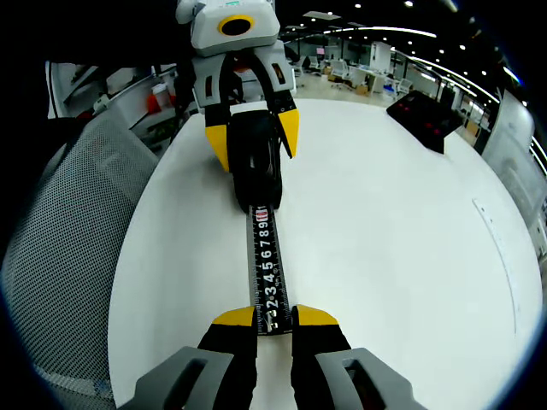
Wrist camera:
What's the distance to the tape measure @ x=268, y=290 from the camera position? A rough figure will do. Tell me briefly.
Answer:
120 mm, roughly.
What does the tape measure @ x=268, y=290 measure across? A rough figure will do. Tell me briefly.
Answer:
Probably around 24 mm.
